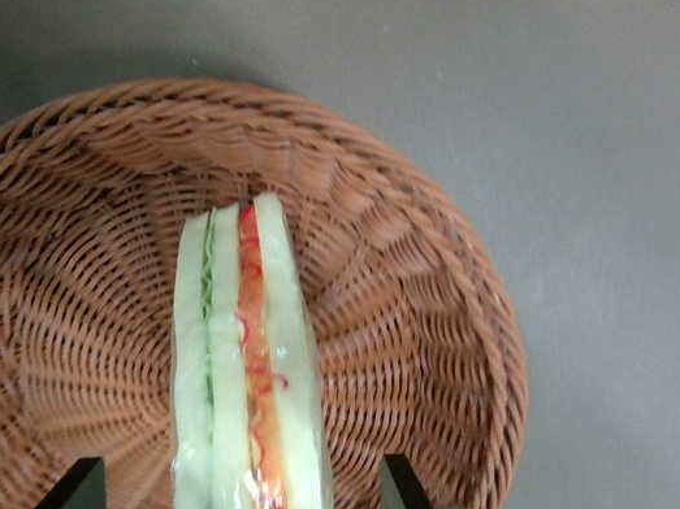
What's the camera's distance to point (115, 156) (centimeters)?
21.5
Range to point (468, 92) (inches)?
9.7
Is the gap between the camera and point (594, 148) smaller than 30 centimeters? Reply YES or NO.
YES.
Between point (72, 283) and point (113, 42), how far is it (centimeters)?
11.9
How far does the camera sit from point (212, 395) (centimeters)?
17.9
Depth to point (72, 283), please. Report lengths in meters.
0.246
